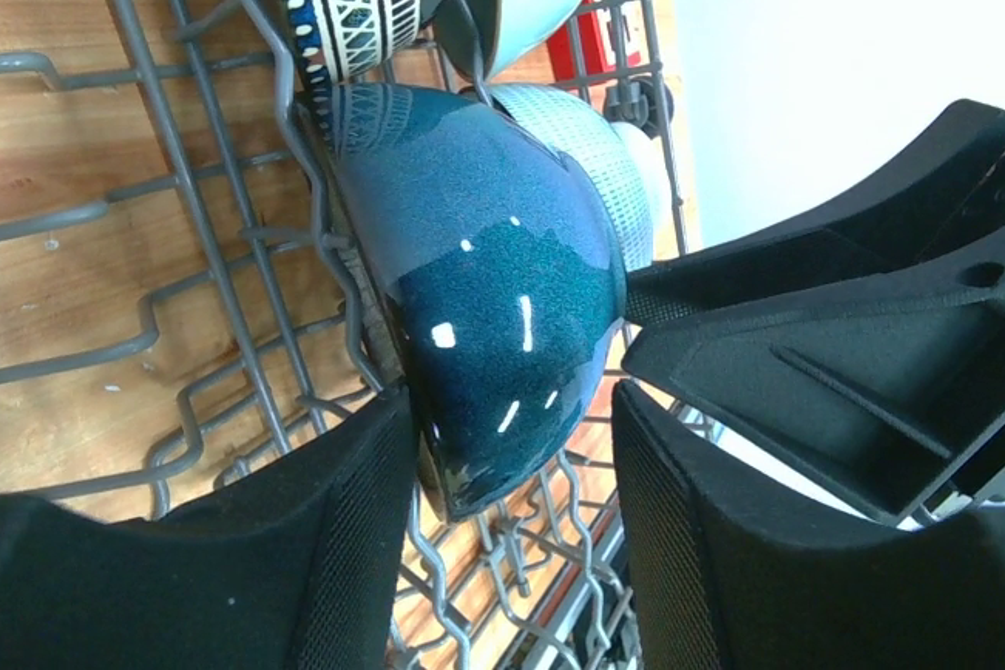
Q1. Give the true size of the dark teal bowl along its longest axis.
A: 8.8 centimeters
B: 13.3 centimeters
C: 19.9 centimeters
D: 29.9 centimeters
A1. A

Q2. Please tell me the depth of the dark teal bowl as seen from the camera.
A: 26.3 centimeters
B: 13.6 centimeters
A2. B

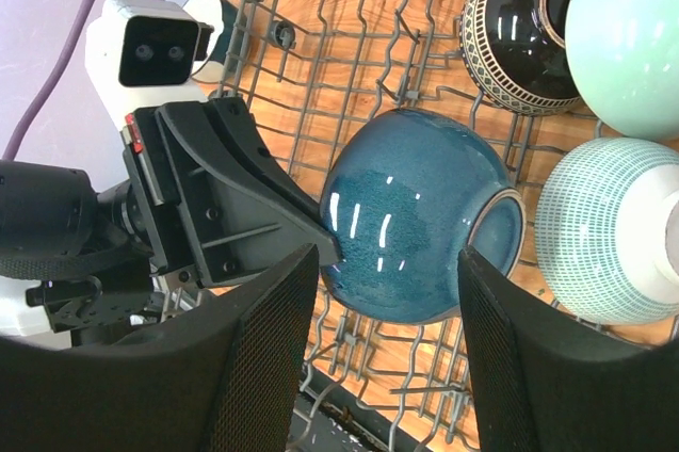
Q3. Please tell me the depth of the blue-and-white patterned bowl at (636, 230) as seen from the camera.
A: 8.6 centimeters
B: 22.1 centimeters
C: 13.8 centimeters
A3. B

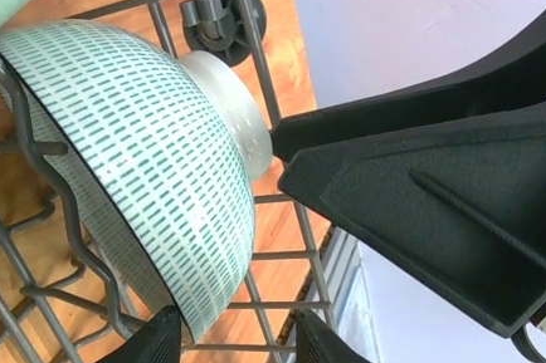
Q4. Please tell me the depth of the blue-and-white patterned bowl as seen from the camera.
A: 12.9 centimeters
B: 4.2 centimeters
C: 7.3 centimeters
D: 22.8 centimeters
A4. A

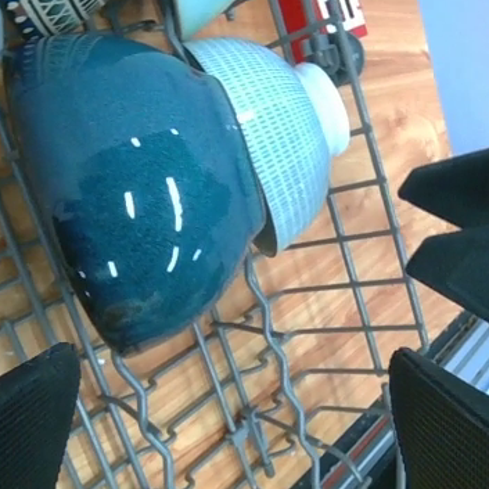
Q5. Please tell me the depth of the white bowl at (286, 99) as seen from the camera.
A: 47.6 centimeters
B: 25.3 centimeters
A5. B

